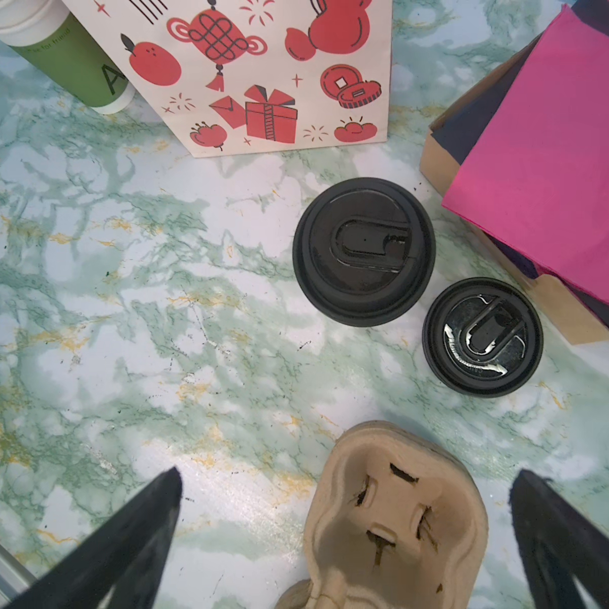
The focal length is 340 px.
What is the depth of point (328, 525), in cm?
21.9
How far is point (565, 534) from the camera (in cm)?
7.0
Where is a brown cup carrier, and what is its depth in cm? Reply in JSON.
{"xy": [395, 538], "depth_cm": 24.3}
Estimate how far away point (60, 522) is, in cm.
30.4
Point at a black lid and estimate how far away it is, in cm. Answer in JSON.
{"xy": [365, 235], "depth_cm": 19.7}
